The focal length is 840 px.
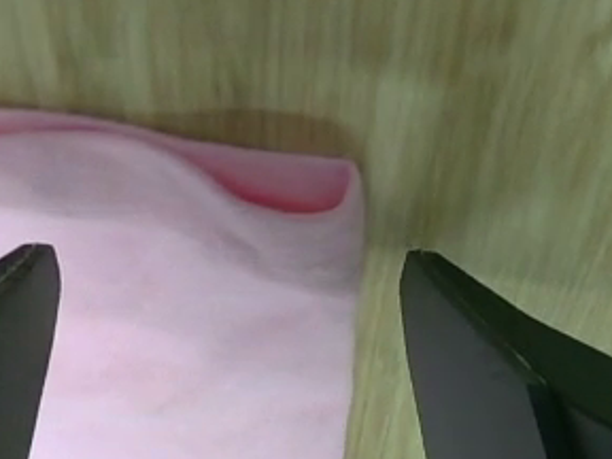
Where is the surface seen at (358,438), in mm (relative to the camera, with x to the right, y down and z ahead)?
(12, 50, 205)

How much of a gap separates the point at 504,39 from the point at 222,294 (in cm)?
8.1

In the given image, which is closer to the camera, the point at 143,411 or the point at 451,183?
the point at 451,183

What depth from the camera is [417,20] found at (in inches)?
4.85

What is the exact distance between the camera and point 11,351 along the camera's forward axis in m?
0.12

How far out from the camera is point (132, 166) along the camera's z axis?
0.504 ft

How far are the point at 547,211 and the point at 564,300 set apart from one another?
2.2cm

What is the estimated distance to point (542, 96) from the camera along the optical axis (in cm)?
12.9

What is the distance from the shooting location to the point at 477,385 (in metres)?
0.10

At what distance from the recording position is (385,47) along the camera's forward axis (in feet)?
0.42

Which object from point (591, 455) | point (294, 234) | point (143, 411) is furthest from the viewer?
point (143, 411)

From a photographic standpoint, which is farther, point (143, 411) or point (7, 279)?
point (143, 411)

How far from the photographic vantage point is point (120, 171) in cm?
15.5

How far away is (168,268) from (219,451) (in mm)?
69

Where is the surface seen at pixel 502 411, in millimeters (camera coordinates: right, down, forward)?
(21, 20, 94)

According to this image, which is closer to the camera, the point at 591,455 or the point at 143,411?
the point at 591,455

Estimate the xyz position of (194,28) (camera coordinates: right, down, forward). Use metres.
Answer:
(-0.018, -0.032, 0.131)

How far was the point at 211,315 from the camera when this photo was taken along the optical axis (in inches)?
7.13

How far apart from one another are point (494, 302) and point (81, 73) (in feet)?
0.26

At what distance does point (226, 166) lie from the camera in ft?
0.49

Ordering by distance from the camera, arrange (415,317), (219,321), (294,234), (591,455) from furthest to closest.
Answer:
(219,321) > (294,234) > (415,317) > (591,455)

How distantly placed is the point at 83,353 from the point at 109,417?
27 millimetres

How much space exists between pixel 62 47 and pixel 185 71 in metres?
0.02
